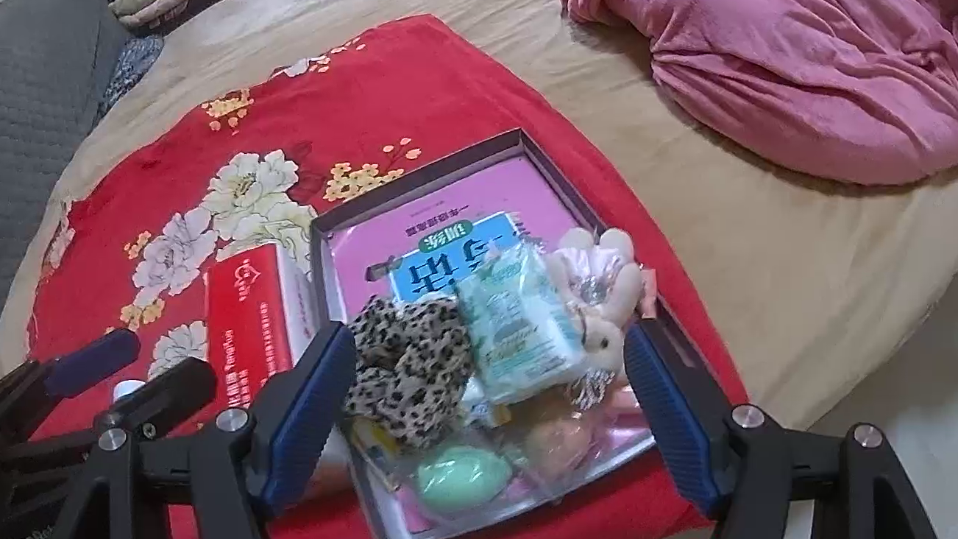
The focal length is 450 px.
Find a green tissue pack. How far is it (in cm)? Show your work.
Position in the image: (520, 325)
Opposite edges: (493, 253), (544, 390)
Span in pixels = √((544 − 493)² + (390 − 253)²) = 146 px
Actual span ≈ 7.9 cm
Depth = focal length × actual span / span in pixels = 450 × 7.9 / 146 = 24.3 cm
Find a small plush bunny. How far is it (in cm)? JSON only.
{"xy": [601, 318], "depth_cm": 24.9}
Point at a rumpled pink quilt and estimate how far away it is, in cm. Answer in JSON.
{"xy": [778, 1], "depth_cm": 34.8}
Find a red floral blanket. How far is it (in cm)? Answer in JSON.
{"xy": [388, 75], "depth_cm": 62.5}
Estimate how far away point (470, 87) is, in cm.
55.4
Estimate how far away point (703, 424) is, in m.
0.07
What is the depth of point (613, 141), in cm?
44.0
